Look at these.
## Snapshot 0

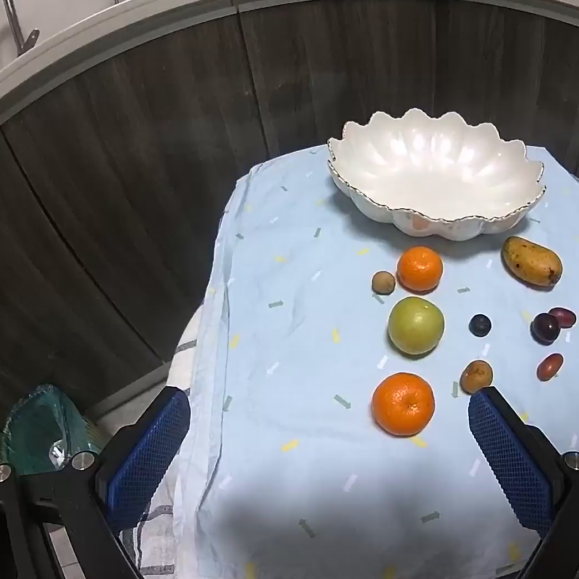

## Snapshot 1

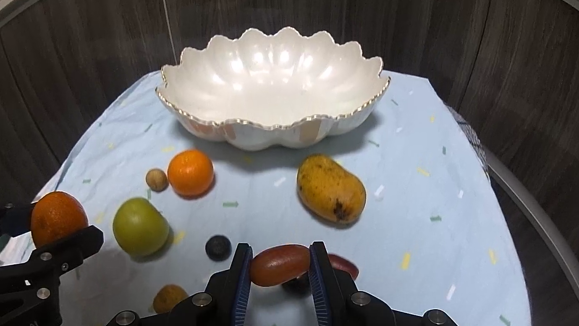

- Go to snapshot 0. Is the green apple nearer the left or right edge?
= right
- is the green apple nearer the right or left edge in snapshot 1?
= left
